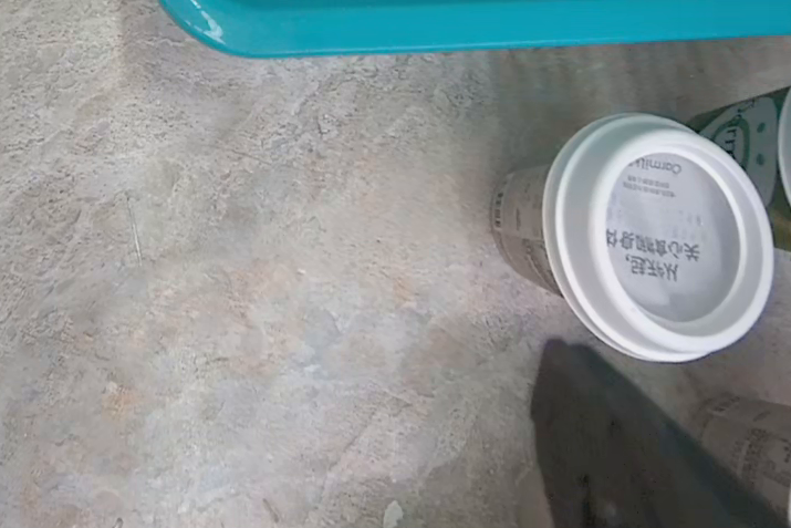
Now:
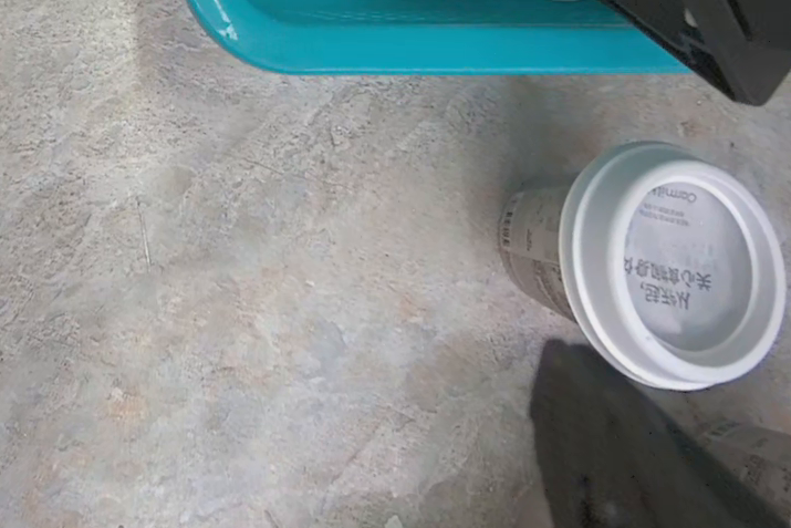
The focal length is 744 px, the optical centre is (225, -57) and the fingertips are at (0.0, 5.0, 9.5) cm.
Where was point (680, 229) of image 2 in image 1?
[666, 200]
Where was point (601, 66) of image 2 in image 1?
[587, 37]
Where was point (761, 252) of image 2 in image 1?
[747, 220]
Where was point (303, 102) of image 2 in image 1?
[289, 92]
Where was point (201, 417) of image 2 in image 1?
[196, 408]
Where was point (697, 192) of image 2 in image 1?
[680, 162]
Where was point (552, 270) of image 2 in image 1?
[539, 247]
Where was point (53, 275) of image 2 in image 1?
[45, 271]
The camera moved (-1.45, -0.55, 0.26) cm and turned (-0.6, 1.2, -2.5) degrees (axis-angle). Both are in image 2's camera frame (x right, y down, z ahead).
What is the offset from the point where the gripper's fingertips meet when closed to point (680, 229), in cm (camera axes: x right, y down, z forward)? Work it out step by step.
In image 1: (666, 200)
Lens distortion: small
Without the rotation = (666, 200) rotated by (0.6, -1.2, 2.5) degrees = (632, 207)
Parallax in x = 632 - 680 = -48 px
Pixels from centre = 632 - 225 = 407 px
Depth = (focal length × move right - pixels from centre × move ahead) / parallax = (744 × (-1.45) - 407 × 0.26) / (-48) = (-1078.8 - 105.82) / (-48) = -1184.62 / (-48) = 24.7 cm
Right of the camera ≈ 15.1 cm
Down from the camera ≈ 8.9 cm
Offset = (right, down, depth) - fingertips = (15.1, 8.9, 24.7) - (0.0, 5.0, 9.5) = (15.1, 3.9, 15.2) cm
Between the fingers? no
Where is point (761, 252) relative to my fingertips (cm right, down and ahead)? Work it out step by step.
In image 1: (747, 220)
Lens distortion: small
Without the rotation = (747, 220) rotated by (0.6, -1.2, 2.5) degrees = (710, 229)
Parallax in x = 710 - 761 = -51 px
Pixels from centre = 710 - 225 = 485 px
Depth = (focal length × move right - pixels from centre × move ahead) / parallax = (744 × (-1.45) - 485 × 0.26) / (-51) = (-1078.8 - 126.1) / (-51) = -1204.9 / (-51) = 23.6 cm
Right of the camera ≈ 17.1 cm
Down from the camera ≈ 9.2 cm
Offset = (right, down, depth) - fingertips = (17.1, 9.2, 23.6) - (0.0, 5.0, 9.5) = (17.1, 4.2, 14.1) cm
Between the fingers? no
